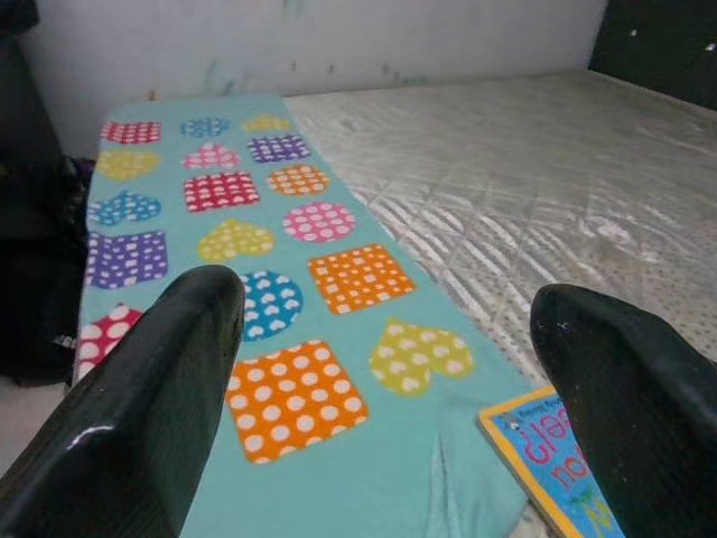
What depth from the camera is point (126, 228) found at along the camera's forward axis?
2.514 feet

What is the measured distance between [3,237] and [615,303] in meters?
1.141

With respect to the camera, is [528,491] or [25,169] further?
[25,169]

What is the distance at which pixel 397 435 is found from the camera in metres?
0.467

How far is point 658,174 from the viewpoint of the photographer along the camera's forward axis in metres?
1.016

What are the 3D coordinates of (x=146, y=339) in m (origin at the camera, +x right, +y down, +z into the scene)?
(-0.034, 0.011, 0.070)

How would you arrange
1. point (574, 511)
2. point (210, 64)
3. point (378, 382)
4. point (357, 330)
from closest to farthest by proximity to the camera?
point (574, 511) → point (378, 382) → point (357, 330) → point (210, 64)

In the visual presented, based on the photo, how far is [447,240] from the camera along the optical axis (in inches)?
30.38

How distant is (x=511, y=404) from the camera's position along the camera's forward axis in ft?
1.629

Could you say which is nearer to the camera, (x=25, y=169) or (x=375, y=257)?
(x=375, y=257)

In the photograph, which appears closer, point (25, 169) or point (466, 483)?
point (466, 483)

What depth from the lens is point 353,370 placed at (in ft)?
1.772

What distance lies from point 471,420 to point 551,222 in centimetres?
48.3

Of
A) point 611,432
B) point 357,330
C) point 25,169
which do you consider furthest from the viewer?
point 25,169

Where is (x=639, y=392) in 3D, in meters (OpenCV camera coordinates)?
(0.040, 0.018, 0.067)

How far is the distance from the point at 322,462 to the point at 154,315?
1.339 feet

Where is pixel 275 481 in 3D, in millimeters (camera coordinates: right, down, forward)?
(-83, 199, 426)

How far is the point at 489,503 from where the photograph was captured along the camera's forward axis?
0.405 m

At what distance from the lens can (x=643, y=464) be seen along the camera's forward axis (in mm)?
67

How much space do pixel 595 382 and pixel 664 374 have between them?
16 millimetres

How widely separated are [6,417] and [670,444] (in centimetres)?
117.2

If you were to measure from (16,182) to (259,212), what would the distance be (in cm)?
55.3

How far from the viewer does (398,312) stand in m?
0.625
